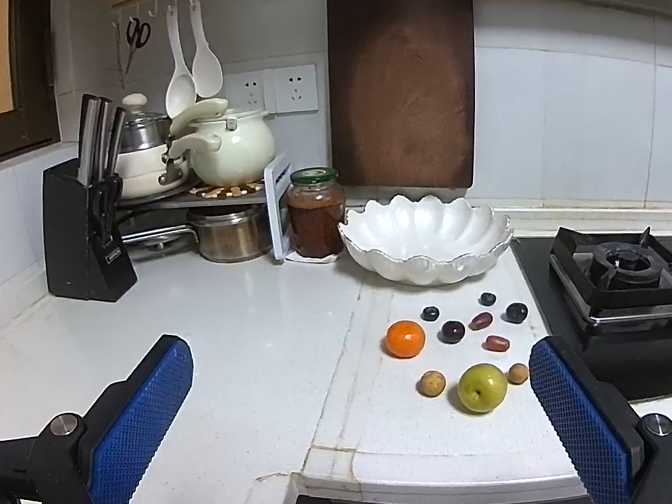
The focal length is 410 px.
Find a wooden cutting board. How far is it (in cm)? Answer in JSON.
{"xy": [400, 56], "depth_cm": 69.0}
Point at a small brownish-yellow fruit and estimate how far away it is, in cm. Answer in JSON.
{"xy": [433, 383], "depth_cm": 38.3}
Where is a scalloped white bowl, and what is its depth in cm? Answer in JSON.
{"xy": [426, 242], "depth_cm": 73.4}
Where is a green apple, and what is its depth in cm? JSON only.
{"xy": [482, 386], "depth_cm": 34.6}
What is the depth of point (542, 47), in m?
0.67
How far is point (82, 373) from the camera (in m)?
0.41
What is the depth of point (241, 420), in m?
0.36
